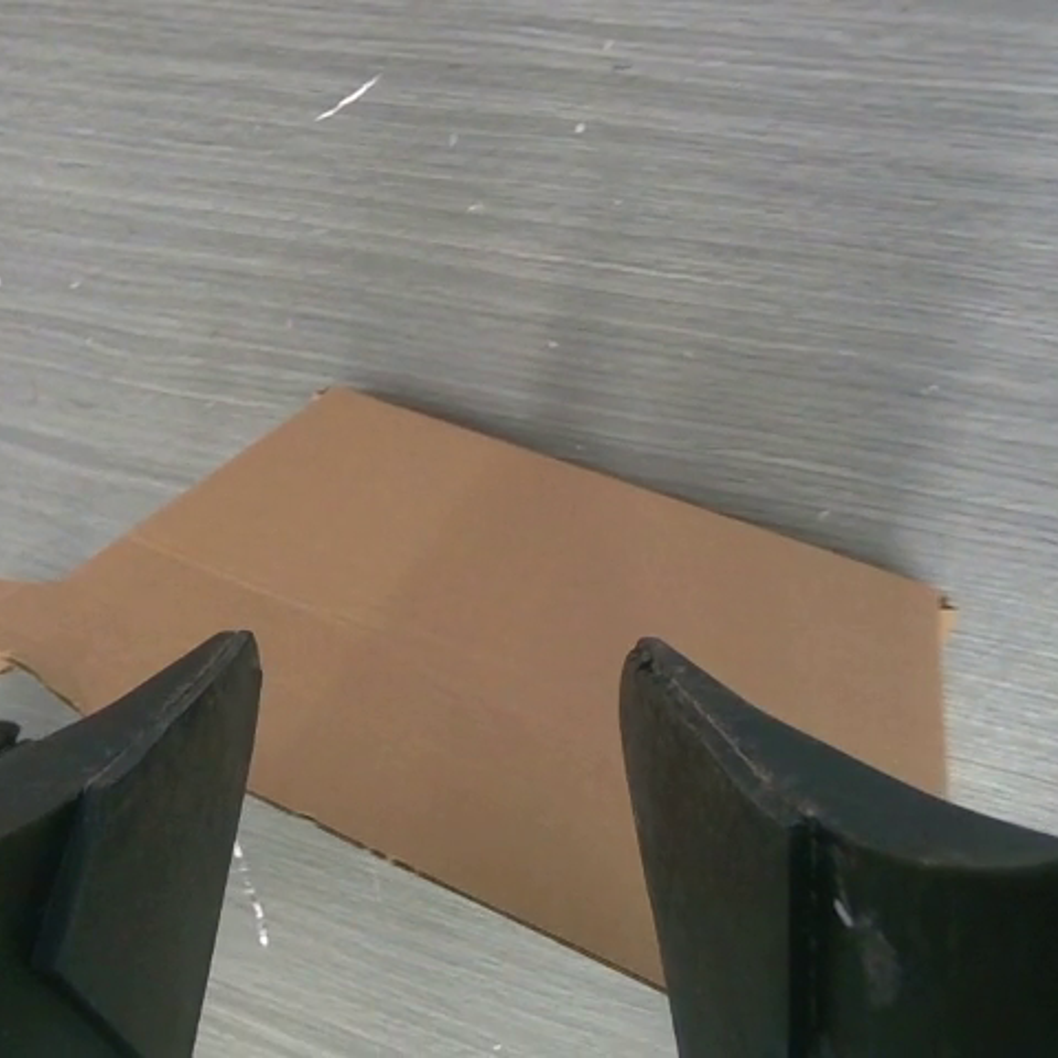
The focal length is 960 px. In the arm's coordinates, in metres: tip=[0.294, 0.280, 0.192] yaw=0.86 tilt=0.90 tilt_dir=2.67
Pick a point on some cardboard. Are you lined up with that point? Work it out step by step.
Cardboard: pixel (446, 571)
Spot straight below the gripper: (592, 587)
Gap right in the image ≈ -0.027 m
Gap up in the image ≈ 0.008 m
Image right, in the arm's axes = (cos(yaw), sin(yaw)) = (cos(0.86), sin(0.86)) = (0.652, 0.758)
Image up, in the arm's axes = (-sin(yaw), cos(yaw)) = (-0.758, 0.652)
Move = gap right × image right + gap up × image up = -0.027 × (0.652, 0.758) + 0.008 × (-0.758, 0.652) = (-0.024, -0.015) m
New position = tip + move = (0.294, 0.280) + (-0.024, -0.015) = (0.270, 0.265) m
Length of the move = √((-0.024)² + (-0.015)²) = 0.028 m
Lined up (within 0.02 m)? 0.028 ≥ 0.02, so no
